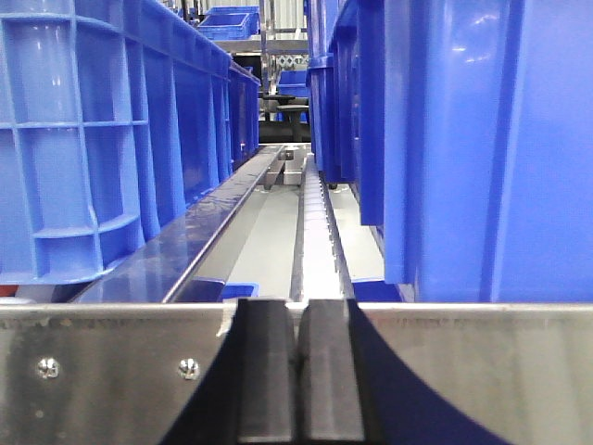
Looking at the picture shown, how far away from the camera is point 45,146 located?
0.232 metres

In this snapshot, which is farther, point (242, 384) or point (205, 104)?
point (205, 104)

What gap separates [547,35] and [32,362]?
0.235m

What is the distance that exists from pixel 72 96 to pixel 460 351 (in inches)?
8.44

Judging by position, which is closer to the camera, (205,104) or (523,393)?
(523,393)

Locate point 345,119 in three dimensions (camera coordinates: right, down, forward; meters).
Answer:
(0.056, -0.099, 0.518)

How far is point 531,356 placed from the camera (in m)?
0.189

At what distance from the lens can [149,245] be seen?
0.987 feet

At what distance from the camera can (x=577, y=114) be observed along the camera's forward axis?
18.1 cm

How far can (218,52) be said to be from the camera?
0.528 metres

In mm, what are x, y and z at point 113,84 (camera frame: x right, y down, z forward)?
(-102, -68, 258)

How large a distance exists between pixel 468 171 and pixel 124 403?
0.541ft

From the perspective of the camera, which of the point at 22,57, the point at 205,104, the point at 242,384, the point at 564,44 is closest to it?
the point at 242,384

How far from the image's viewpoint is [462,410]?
181mm

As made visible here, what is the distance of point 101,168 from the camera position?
0.254 m

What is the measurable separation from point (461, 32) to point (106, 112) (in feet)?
0.607

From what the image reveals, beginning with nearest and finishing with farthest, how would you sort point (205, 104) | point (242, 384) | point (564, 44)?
point (242, 384), point (564, 44), point (205, 104)

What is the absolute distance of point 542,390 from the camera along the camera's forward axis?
186mm

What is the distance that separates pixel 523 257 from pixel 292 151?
0.929 meters

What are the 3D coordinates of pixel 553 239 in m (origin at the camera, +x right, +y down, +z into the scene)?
(0.110, 0.014, 0.196)

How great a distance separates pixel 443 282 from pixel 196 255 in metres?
0.161

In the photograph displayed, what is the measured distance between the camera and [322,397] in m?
0.081

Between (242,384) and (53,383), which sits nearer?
(242,384)
